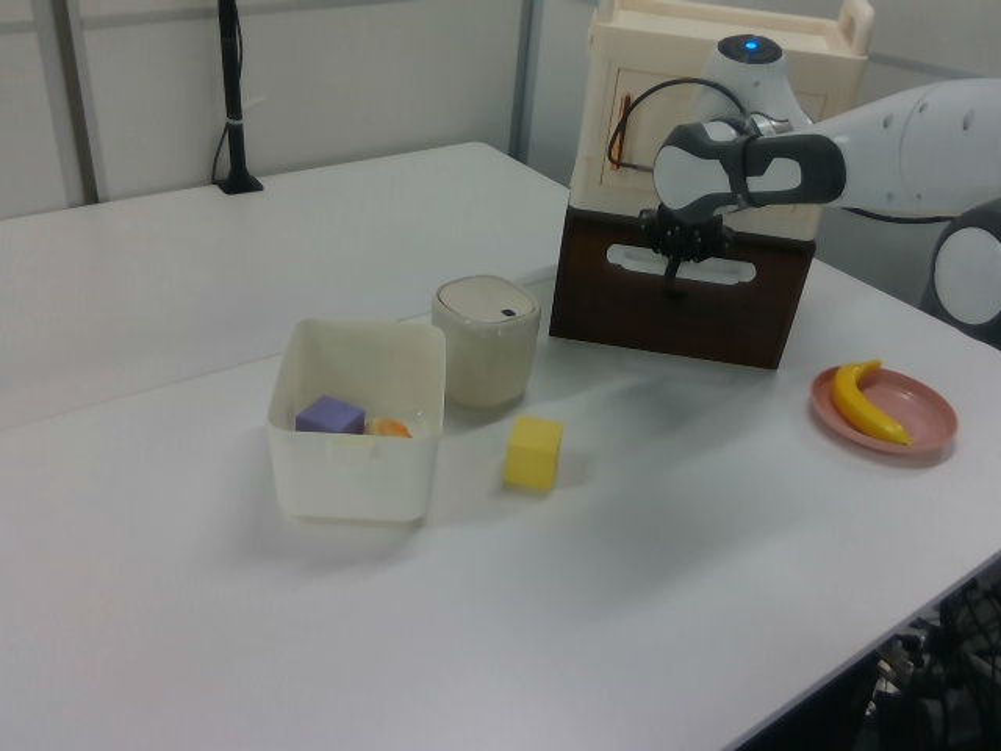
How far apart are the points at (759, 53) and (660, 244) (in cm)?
30.9
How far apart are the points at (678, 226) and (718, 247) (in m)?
0.066
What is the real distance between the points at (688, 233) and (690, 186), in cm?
26.8
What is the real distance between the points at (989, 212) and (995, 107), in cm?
10.3
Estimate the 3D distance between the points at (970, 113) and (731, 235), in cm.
51.1
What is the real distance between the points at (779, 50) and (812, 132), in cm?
21.6
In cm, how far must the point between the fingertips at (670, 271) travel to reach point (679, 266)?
2.3
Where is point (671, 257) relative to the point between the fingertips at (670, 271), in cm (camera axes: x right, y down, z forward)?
-0.5, -1.4, -3.9
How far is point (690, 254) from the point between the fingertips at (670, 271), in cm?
5.1
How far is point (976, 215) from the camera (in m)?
0.660
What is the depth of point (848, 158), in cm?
80.4
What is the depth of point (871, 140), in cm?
78.9
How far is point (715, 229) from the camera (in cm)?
120.4
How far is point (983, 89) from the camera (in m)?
0.719
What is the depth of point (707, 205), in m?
0.959
